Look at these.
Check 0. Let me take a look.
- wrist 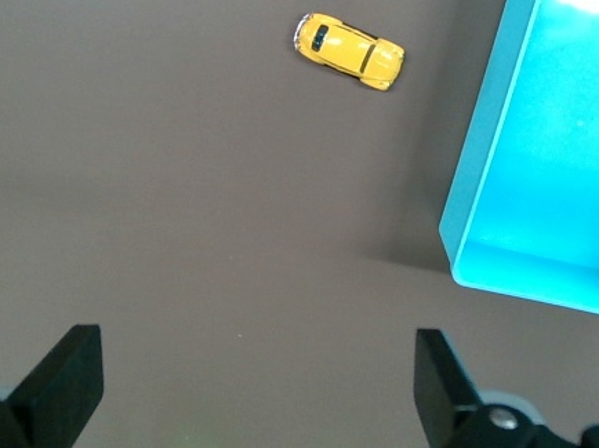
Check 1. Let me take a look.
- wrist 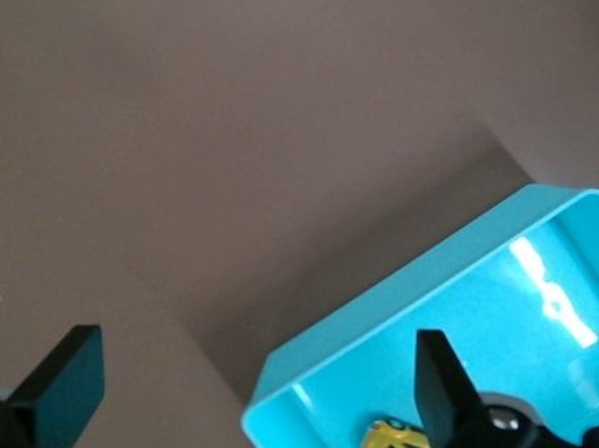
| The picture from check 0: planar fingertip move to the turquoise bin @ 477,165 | Right by 6.3 in; up by 0.5 in |
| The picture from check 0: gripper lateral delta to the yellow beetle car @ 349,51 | Right by 2.5 in |
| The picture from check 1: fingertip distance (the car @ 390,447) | 15.1 in |
